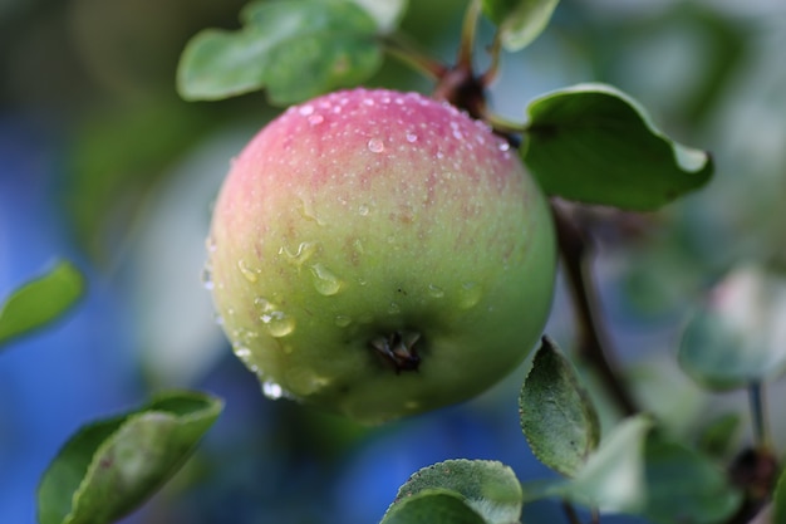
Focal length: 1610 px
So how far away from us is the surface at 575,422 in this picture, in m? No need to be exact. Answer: It's 0.29 metres away.
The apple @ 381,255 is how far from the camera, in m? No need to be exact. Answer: 0.29 metres or so.
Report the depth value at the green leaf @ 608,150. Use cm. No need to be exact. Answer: Roughly 33 centimetres.
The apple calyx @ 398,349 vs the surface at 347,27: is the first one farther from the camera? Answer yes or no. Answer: no
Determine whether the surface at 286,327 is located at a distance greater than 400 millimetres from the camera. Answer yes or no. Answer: no
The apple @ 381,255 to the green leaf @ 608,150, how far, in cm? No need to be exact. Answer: roughly 6 centimetres
